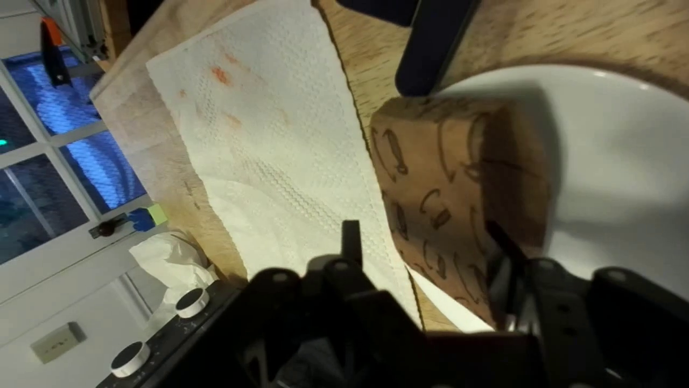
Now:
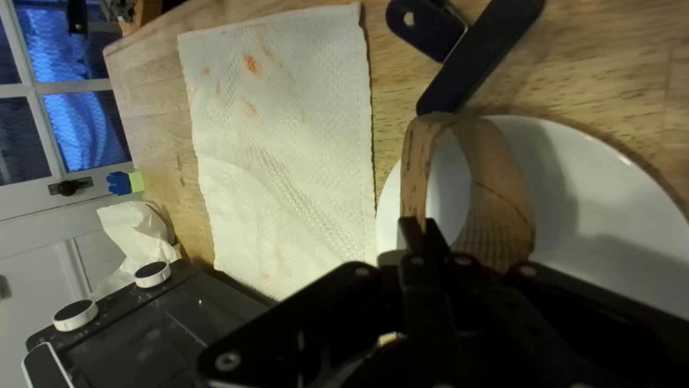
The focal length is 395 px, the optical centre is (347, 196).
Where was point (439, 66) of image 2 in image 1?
[408, 30]
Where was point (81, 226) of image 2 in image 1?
[129, 260]
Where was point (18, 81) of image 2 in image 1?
[34, 140]
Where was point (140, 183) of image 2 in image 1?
[161, 214]
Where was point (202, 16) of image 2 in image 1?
[161, 37]
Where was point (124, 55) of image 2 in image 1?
[107, 94]
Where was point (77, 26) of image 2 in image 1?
[59, 77]
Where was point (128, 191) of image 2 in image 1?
[151, 225]
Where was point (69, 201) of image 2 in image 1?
[112, 240]
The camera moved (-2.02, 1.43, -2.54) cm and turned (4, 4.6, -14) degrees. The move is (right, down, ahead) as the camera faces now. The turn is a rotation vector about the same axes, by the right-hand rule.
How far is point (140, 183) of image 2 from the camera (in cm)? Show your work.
Match in image 1: (161, 214)
Lens distortion: small
Corrected for the turn = (161, 214) rotated by (-4, -4.6, 14) degrees = (118, 191)
Disparity in x = 118 − 140 = -22 px
Pixels from centre = 118 − 347 = -229 px
Depth = (focal length × move right − pixels from centre × move ahead) ÷ disparity = (395 × (-2.02) − (-229) × (-2.54)) ÷ (-22) = (-797.9 − 581.66) ÷ (-22) = -1379.56 ÷ (-22) = 62.7 cm
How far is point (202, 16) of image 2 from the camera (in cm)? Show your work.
Match in image 1: (161, 37)
Lens distortion: small
Corrected for the turn = (161, 37) rotated by (-4, -4.6, 14) degrees = (169, 19)
Disparity in x = 169 − 202 = -33 px
Pixels from centre = 169 − 347 = -178 px
Depth = (focal length × move right − pixels from centre × move ahead) ÷ disparity = (395 × (-2.02) − (-178) × (-2.54)) ÷ (-33) = (-797.9 − 452.12) ÷ (-33) = -1250.02 ÷ (-33) = 37.9 cm
